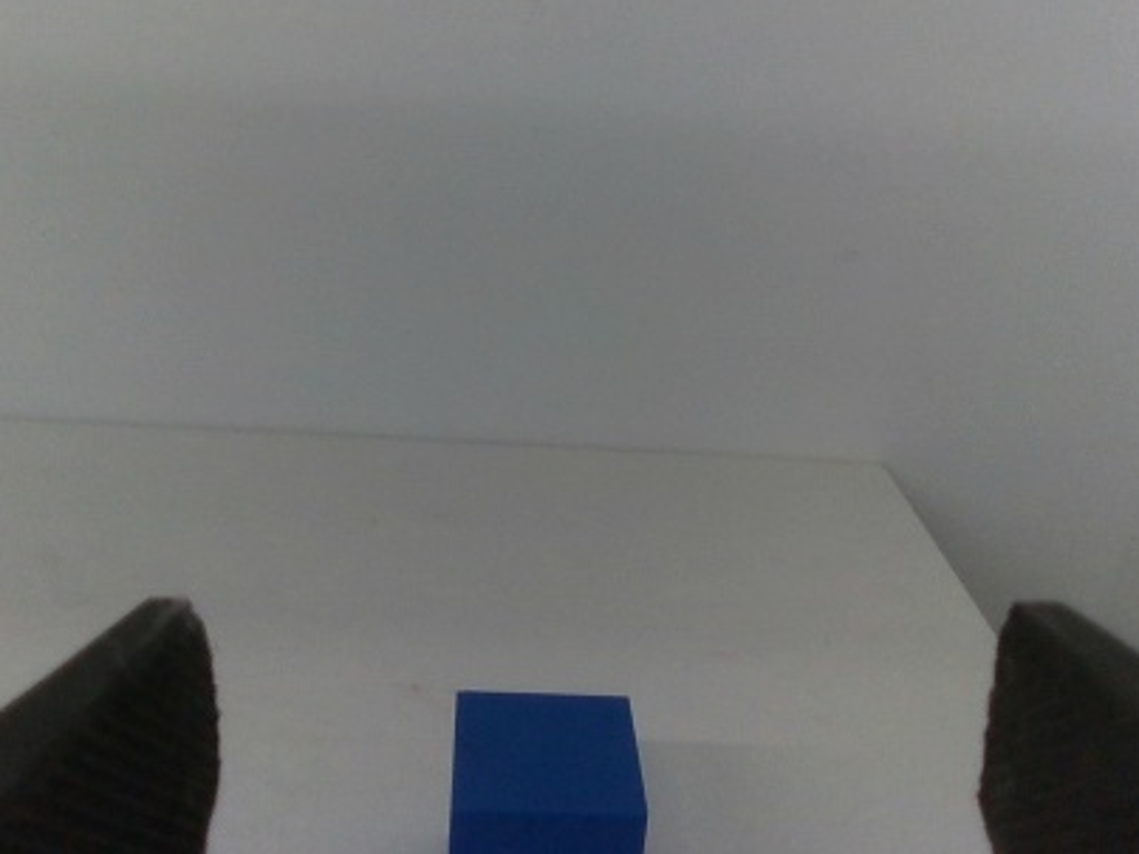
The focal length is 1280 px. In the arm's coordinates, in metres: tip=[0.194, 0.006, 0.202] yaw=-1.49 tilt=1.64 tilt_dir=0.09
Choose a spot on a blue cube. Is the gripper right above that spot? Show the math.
Blue cube: at (549, 770)
Spot straight below the gripper: below the image
Offset right in the image ≈ 0.007 m
Offset up in the image ≈ 0.188 m
Image right, in the arm's axes = (cos(yaw), sin(yaw)) = (cos(-1.49), sin(-1.49)) = (0.081, -0.997)
Image up, in the arm's axes = (-sin(yaw), cos(yaw)) = (0.997, 0.081)
Move = offset right * image right + offset up * image up = 0.007 * (0.081, -0.997) + 0.188 * (0.997, 0.081) = (0.188, 0.008) m
New position = tip + move = (0.194, 0.006) + (0.188, 0.008) = (0.382, 0.014) m
Length of the move = sqrt(0.188^2 + 0.008^2) = 0.188 m
Lined up (within 0.02 m)? 0.188 >= 0.02, so no
